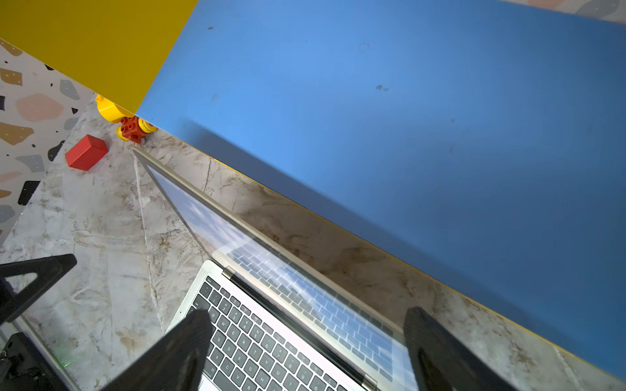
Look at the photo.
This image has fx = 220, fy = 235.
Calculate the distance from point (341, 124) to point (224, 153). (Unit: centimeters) The distance is about 10.4 centimeters.
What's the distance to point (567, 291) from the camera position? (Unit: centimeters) About 12.9 centimeters from the camera.
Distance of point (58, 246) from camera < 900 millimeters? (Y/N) Y.
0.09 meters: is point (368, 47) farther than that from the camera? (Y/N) Y.
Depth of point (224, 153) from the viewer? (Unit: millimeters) 194 millimeters from the camera.
